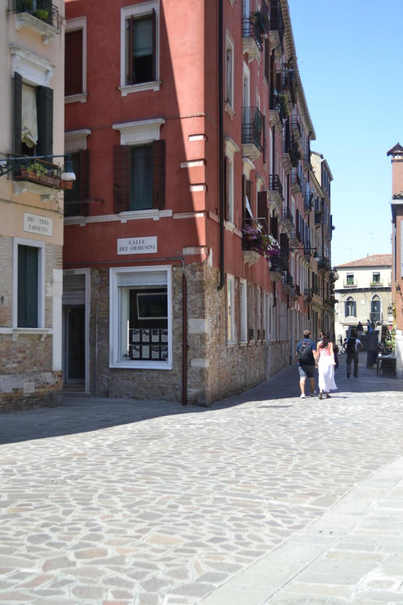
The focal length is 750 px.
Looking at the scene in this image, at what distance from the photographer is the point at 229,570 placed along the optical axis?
16.2 feet

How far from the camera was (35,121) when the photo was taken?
16641 millimetres

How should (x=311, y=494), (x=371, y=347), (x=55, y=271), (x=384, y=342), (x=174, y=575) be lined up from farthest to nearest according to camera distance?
(x=371, y=347)
(x=384, y=342)
(x=55, y=271)
(x=311, y=494)
(x=174, y=575)

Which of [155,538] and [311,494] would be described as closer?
[155,538]

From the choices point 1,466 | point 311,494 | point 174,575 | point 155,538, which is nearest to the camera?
point 174,575

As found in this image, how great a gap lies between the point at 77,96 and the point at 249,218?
6094 mm

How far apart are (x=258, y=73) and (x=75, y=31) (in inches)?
335

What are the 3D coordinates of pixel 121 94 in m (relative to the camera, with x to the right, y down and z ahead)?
(-2.05, -5.35, 19.28)

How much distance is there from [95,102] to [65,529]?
15.4 metres

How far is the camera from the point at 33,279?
16484 millimetres

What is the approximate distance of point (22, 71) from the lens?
16188mm

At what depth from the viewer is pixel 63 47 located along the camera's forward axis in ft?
57.8

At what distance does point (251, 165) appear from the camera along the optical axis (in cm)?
2333

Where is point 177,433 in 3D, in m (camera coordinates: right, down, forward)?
(-0.41, 2.21, 12.66)

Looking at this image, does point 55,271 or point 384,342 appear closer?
point 55,271

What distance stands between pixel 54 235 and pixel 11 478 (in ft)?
31.6

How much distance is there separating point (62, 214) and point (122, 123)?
131 inches

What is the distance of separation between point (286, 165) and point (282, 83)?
12.6 ft

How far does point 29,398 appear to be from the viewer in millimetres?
16047

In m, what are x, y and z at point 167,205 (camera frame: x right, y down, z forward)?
(-0.84, -2.39, 18.52)

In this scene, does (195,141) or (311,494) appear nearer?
(311,494)

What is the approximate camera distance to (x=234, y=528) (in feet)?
20.0

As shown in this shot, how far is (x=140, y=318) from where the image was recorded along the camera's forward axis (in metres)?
19.1
